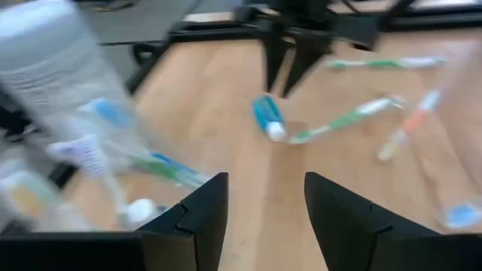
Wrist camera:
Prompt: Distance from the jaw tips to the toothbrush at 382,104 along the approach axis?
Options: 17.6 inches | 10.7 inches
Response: 10.7 inches

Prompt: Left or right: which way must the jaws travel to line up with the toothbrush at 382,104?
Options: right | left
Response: right

